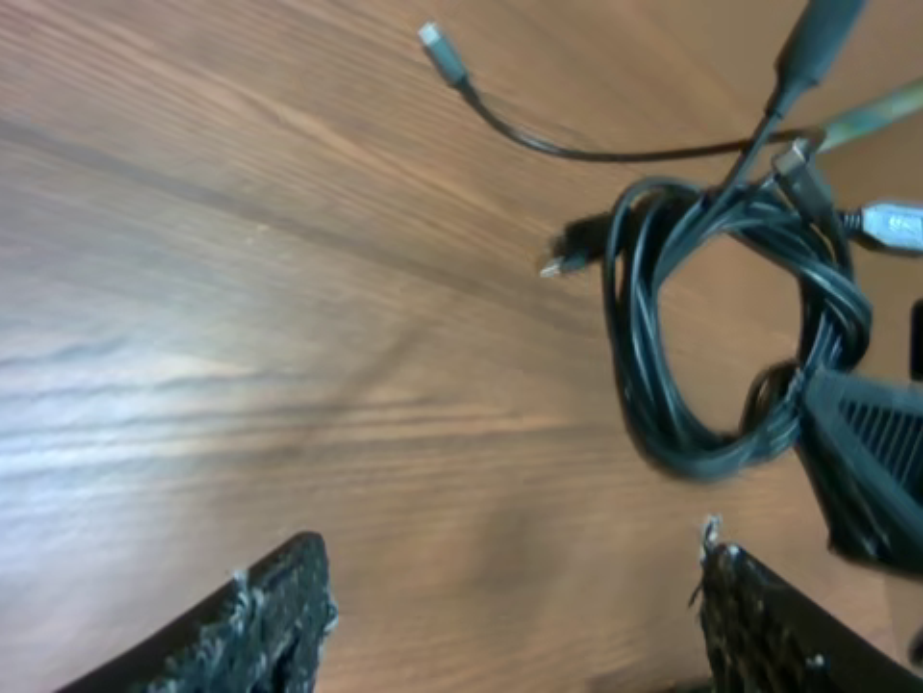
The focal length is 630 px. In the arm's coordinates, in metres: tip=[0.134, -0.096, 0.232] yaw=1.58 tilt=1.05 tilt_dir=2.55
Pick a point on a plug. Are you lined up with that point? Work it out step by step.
Plug: at (914, 230)
Spot straight below the gripper: (110, 567)
Offset right in the image ≈ 0.160 m
Offset up in the image ≈ 0.113 m
Image right, in the arm's axes = (cos(yaw), sin(yaw)) = (cos(1.58), sin(1.58)) = (-0.009, 1.000)
Image up, in the arm's axes = (-sin(yaw), cos(yaw)) = (-1.000, -0.009)
Move = offset right · image right + offset up · image up = 0.160 · (-0.009, 1.000) + 0.113 · (-1.000, -0.009) = (-0.114, 0.159) m
New position = tip + move = (0.134, -0.096) + (-0.114, 0.159) = (0.020, 0.063) m
Distance to move = √((-0.114)² + 0.159²) = 0.196 m
Lined up (within 0.02 m)? 0.196 ≥ 0.02, so no
